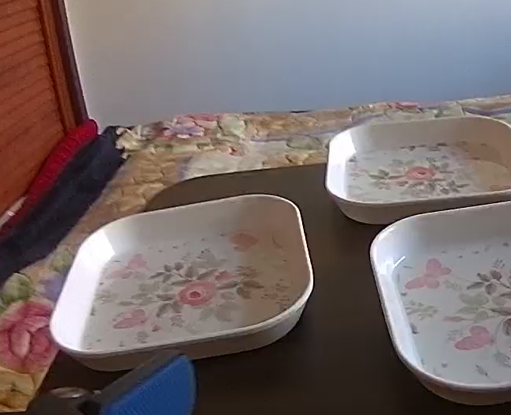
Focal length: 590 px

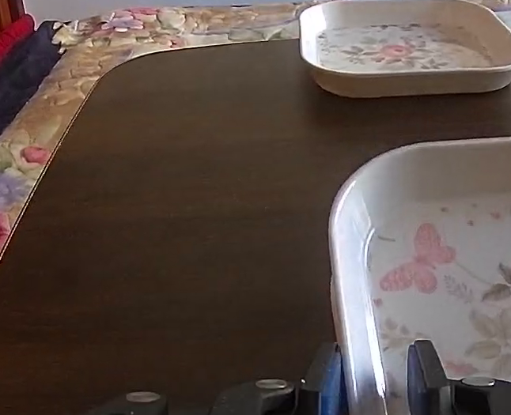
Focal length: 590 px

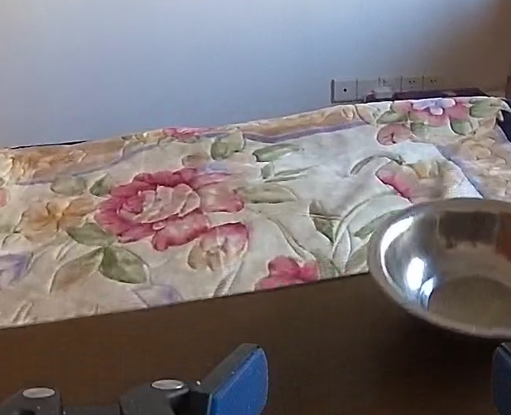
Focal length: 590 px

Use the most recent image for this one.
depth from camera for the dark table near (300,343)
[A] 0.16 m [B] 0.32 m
B
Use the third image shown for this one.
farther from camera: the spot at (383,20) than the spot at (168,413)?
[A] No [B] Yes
B
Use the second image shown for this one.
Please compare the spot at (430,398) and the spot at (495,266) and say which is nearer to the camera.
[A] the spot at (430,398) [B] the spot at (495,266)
A
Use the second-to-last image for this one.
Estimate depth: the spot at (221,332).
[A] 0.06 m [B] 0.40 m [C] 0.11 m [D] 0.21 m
D
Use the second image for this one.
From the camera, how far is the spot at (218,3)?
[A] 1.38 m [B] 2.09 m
B
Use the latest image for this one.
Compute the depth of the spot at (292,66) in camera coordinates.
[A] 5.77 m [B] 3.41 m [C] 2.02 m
C
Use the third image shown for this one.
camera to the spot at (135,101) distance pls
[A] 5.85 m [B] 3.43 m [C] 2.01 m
C
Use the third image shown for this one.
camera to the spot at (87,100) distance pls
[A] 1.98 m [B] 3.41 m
A
